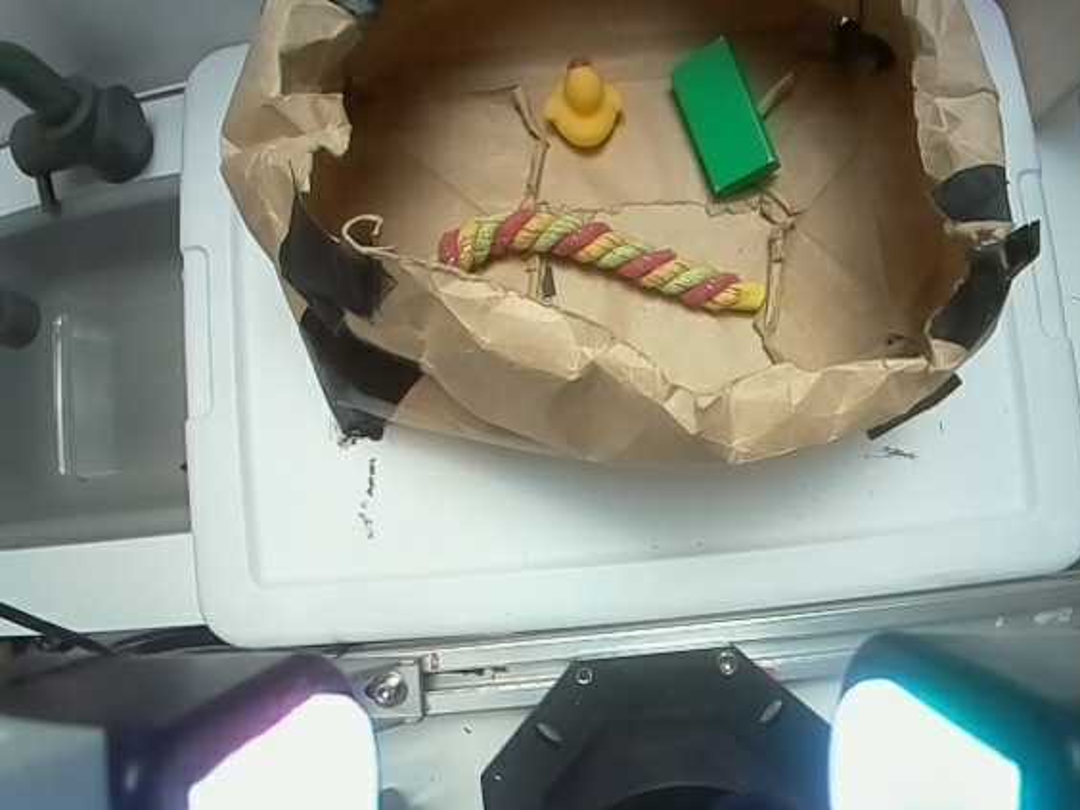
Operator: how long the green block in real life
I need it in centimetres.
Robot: 6.4
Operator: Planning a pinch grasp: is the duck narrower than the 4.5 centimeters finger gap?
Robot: Yes
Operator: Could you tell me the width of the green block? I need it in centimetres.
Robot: 2.9
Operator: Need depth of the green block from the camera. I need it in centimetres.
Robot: 27.1
